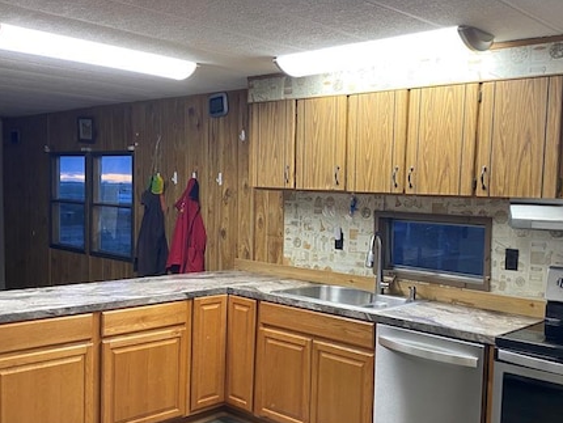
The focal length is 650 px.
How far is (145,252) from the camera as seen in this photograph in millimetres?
5411

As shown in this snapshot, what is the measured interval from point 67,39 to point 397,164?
5.96 ft

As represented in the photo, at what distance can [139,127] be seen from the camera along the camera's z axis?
576cm

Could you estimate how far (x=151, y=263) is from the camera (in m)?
5.40

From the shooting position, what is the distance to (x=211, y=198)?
5041 millimetres

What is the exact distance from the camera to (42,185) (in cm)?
709

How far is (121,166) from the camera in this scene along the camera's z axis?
6.06 metres

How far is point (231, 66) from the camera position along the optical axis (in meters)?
4.00

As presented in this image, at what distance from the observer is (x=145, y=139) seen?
5687 millimetres

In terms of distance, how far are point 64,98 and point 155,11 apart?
3235 mm

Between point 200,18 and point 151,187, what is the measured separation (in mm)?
2784

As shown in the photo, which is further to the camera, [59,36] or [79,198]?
[79,198]

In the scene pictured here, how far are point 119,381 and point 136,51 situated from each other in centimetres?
181

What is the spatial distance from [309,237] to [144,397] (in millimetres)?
1470

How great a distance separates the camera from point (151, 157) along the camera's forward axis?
5632mm

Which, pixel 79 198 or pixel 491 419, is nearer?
pixel 491 419

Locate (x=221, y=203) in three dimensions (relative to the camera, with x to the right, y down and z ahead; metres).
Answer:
(-0.45, -0.06, 4.96)

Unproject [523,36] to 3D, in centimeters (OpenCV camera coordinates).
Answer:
(112, -81, 301)

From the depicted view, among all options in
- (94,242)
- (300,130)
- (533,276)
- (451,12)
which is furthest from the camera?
(94,242)

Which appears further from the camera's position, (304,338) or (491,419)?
(304,338)

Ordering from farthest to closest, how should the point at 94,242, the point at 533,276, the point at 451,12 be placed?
the point at 94,242 → the point at 533,276 → the point at 451,12

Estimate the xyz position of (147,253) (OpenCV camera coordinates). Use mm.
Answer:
(-1106, 349, 5406)

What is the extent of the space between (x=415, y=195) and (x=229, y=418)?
1.87 metres
